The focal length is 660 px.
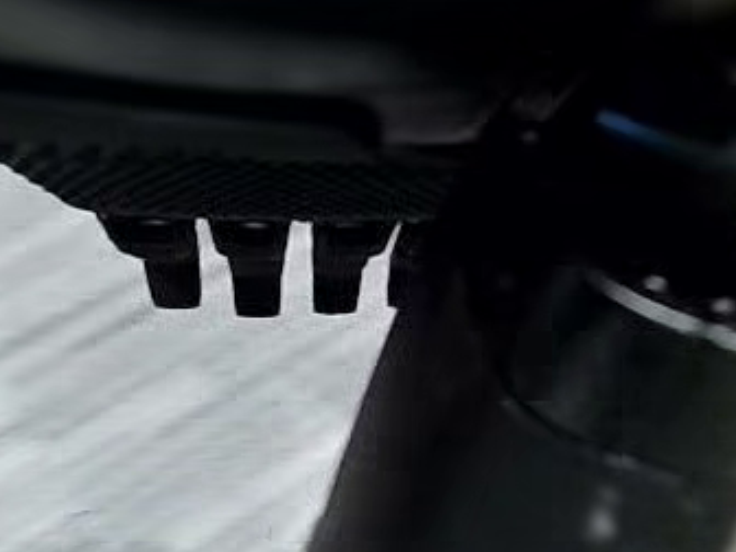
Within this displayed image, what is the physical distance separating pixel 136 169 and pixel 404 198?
0.095ft

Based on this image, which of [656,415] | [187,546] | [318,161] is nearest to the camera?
[656,415]

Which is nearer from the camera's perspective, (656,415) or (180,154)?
(656,415)

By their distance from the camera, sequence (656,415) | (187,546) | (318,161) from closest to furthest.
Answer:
1. (656,415)
2. (318,161)
3. (187,546)

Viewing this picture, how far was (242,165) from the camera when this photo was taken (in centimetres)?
7.2

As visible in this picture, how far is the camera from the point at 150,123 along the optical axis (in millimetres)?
63

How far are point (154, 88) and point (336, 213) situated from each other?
0.029m

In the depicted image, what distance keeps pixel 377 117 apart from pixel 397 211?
2.0cm

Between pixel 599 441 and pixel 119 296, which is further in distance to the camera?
pixel 119 296

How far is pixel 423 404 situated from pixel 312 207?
0.033 meters

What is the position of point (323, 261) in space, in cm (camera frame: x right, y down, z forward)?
(-0.9, -0.2, 14.1)

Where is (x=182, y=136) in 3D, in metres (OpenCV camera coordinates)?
(-0.018, -0.013, 0.065)

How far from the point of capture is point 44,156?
6.9 cm

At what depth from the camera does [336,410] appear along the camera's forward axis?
0.611m

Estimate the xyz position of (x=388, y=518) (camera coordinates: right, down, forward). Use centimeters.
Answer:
(0.2, 2.3, 6.0)

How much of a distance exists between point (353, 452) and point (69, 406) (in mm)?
583

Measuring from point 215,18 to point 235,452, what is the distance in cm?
56.5

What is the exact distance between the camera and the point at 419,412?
0.188ft

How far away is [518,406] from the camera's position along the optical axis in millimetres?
51

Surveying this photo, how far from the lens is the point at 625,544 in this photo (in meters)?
0.052

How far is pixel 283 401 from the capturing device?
606 mm

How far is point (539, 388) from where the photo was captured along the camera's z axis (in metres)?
0.051

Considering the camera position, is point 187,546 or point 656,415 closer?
point 656,415
